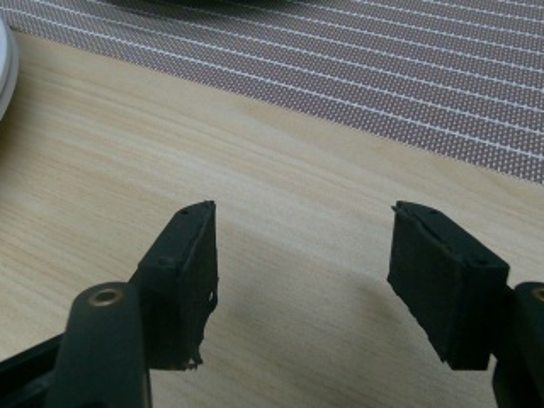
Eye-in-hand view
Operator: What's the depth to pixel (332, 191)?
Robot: It's about 13.8 centimetres away.
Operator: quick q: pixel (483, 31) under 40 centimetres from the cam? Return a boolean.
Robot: True
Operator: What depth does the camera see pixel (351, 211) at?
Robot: It's about 13.3 centimetres away.
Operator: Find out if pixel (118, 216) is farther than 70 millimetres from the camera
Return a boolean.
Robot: True
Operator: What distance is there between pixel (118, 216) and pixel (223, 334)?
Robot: About 6.0 centimetres apart.
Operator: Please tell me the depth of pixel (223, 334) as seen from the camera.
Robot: Roughly 11.3 centimetres from the viewpoint.
